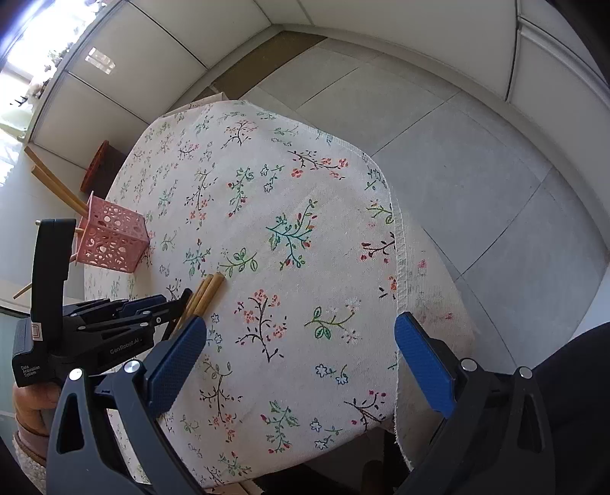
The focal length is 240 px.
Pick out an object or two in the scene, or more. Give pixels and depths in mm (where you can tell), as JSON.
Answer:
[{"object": "reddish basket", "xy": [97, 168]}, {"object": "chopsticks", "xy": [208, 289], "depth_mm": 200}]

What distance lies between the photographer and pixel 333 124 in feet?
1.705

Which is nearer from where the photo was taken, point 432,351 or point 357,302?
point 432,351

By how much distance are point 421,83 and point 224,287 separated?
657 mm

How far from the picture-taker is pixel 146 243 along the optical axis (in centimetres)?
27.8

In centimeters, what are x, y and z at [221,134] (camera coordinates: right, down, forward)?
(-10.1, -15.0, 26.2)

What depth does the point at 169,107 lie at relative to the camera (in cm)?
88.1

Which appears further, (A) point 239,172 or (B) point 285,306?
(A) point 239,172

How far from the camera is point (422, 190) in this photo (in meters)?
0.395

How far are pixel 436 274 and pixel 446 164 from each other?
0.388 m

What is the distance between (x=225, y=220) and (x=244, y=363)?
0.435 feet

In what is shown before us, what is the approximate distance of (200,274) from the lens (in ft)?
0.711

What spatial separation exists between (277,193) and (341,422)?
7.35 inches

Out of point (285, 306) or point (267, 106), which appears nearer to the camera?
point (285, 306)

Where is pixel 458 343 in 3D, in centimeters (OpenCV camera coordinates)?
(9.2, 5.4, 10.8)

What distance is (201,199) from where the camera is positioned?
243 mm

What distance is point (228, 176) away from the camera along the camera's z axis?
23.1cm

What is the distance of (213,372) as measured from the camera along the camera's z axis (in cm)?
18.4
